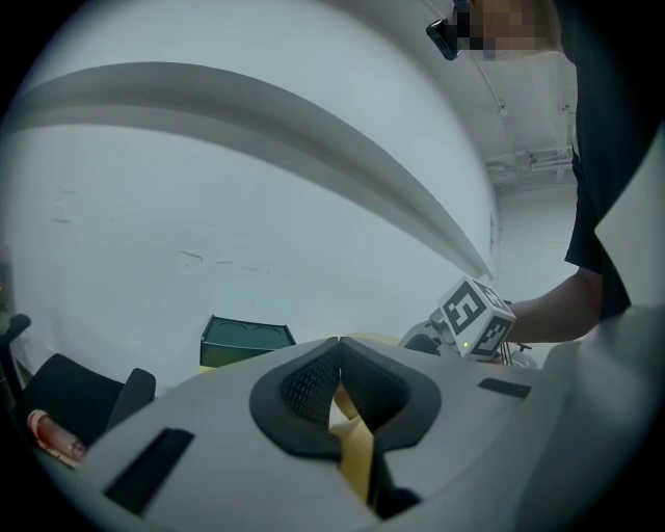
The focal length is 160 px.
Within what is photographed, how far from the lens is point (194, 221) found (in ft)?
1.14

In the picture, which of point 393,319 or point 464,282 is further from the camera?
point 393,319

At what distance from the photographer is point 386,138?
0.48 meters

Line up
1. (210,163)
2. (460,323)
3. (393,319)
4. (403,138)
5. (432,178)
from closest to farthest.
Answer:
(460,323), (210,163), (403,138), (432,178), (393,319)

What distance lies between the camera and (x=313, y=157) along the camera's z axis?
0.52 meters

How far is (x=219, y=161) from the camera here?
0.36 meters

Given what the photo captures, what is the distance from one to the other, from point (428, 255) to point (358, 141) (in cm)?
86.1

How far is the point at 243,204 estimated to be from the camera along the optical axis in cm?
41.9

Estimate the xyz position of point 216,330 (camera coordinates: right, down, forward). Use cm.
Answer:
(-31.6, 17.9, 34.0)

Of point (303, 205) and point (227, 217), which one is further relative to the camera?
point (303, 205)

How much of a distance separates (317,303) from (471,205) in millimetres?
1497

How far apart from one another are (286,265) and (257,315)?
0.19m

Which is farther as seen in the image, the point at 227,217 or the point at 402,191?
the point at 402,191

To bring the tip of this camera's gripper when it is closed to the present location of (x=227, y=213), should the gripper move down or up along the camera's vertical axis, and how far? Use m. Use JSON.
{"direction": "up", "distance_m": 0.201}

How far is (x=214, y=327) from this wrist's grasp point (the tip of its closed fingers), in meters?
0.43

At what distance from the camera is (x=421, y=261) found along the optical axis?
95.3 cm

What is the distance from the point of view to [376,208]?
70.5 cm

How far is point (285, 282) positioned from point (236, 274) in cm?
15.6

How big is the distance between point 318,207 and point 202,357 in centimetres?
57.1

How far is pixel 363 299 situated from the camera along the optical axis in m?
0.70

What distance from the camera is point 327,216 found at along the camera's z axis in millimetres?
574

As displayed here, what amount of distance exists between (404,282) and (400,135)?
74.2 cm

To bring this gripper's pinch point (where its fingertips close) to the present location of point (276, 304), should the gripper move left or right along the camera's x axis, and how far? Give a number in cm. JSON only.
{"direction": "left", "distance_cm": 20.3}

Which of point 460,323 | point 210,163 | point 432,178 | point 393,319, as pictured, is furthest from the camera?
point 393,319

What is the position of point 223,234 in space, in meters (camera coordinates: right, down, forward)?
(-0.325, -0.086, 0.397)

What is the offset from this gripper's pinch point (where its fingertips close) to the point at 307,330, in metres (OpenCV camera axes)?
(-0.116, 0.200, 0.449)

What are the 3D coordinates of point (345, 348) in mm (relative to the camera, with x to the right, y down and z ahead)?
(7, 58, 99)
